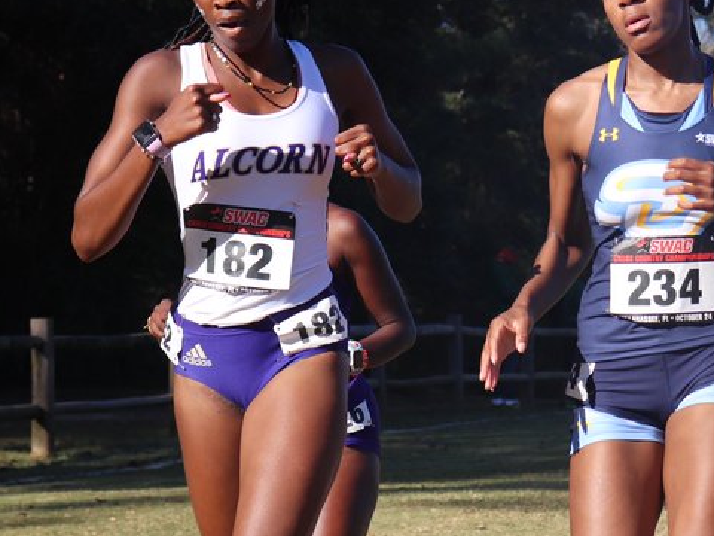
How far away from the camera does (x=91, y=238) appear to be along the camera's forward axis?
15.0ft

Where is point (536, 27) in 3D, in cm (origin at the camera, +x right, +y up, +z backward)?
(425, 572, -4602)

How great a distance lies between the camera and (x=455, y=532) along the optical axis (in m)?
11.6

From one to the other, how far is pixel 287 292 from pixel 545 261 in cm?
91

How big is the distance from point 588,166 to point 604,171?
76 mm

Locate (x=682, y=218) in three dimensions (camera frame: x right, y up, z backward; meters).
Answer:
(0.79, 0.12, -4.65)

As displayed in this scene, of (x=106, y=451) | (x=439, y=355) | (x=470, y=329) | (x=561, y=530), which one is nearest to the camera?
(x=561, y=530)

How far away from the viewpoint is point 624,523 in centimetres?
467

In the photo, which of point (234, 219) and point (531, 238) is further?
point (531, 238)

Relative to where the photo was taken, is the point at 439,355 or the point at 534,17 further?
the point at 534,17

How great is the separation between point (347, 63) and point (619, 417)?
3.66 ft

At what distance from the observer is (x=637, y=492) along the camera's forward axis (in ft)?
15.4

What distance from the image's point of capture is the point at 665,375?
467cm

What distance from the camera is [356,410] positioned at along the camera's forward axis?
5.66 metres

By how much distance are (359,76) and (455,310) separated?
32858 mm

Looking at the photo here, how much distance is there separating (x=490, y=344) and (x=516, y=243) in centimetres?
3511

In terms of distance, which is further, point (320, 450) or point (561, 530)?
point (561, 530)

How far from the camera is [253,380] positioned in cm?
451

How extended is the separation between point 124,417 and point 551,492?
14531 millimetres

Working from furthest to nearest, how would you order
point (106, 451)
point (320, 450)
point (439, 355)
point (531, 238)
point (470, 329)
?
1. point (531, 238)
2. point (439, 355)
3. point (470, 329)
4. point (106, 451)
5. point (320, 450)

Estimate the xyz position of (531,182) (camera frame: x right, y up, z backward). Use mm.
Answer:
(3810, 1872, -42279)

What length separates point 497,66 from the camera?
43.2 m

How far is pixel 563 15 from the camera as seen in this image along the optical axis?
152 feet
